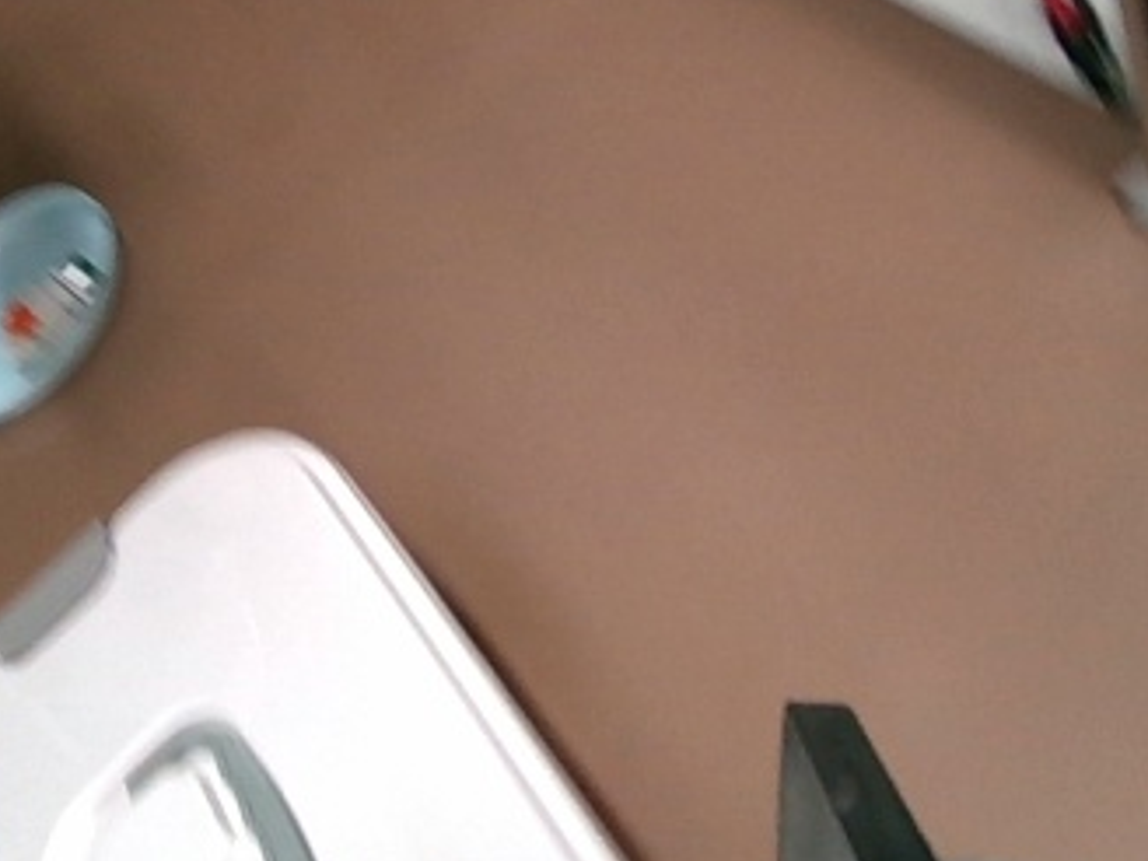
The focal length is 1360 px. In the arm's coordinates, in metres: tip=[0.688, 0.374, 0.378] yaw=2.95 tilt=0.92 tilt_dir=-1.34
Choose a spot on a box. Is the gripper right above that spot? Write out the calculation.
Box: at (481, 775)
Going straight down, the gripper lands: below the image
Error right in the image ≈ -0.111 m
Error up in the image ≈ 0.076 m
Image right, in the arm's axes = (cos(yaw), sin(yaw)) = (cos(2.95), sin(2.95)) = (-0.982, 0.190)
Image up, in the arm's axes = (-sin(yaw), cos(yaw)) = (-0.190, -0.982)
Move = error right · image right + error up · image up = -0.111 · (-0.982, 0.190) + 0.076 · (-0.190, -0.982) = (0.095, -0.096) m
New position = tip + move = (0.688, 0.374) + (0.095, -0.096) = (0.783, 0.278) m
Length of the move = √(0.095² + (-0.096)²) = 0.135 m
Lined up (within 0.02 m)? 0.135 ≥ 0.02, so no
